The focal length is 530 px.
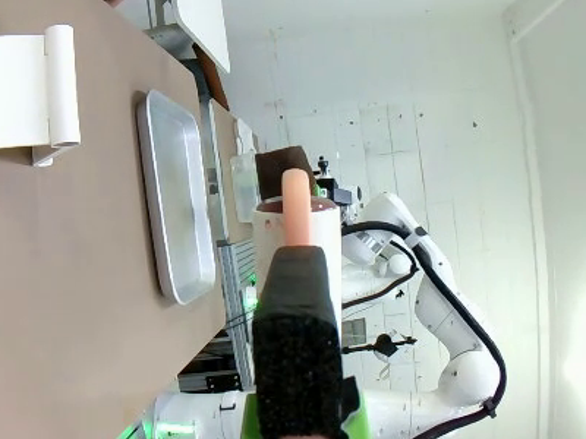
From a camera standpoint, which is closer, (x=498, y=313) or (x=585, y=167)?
(x=585, y=167)

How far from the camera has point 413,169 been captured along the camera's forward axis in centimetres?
378.5

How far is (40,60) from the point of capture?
41.6cm

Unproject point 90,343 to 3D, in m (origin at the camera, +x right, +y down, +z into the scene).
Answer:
(-0.233, 0.141, 0.569)

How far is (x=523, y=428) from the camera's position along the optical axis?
3.776 m

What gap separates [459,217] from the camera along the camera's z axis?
3760 millimetres

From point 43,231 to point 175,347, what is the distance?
0.405 meters

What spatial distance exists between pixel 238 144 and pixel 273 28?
1618 millimetres

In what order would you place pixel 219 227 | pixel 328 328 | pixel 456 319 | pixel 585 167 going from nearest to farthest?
pixel 328 328 < pixel 456 319 < pixel 219 227 < pixel 585 167

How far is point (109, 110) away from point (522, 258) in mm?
3619

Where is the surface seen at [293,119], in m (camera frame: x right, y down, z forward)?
(0.010, -0.736, 3.856)

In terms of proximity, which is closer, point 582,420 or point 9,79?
point 9,79

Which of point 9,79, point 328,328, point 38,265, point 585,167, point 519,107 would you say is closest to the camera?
point 328,328

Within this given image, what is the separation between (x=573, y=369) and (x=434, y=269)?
284.5 centimetres

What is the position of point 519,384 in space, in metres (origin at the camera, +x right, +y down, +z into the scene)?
(1.780, 1.255, 3.760)

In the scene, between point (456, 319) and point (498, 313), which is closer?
point (456, 319)

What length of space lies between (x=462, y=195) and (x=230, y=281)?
2.244 meters

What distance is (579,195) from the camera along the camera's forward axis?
300.3 cm

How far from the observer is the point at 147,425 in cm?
99.1

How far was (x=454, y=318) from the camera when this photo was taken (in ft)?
3.503

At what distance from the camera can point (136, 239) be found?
75.4 cm

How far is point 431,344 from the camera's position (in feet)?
12.407

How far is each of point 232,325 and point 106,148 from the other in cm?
151.7
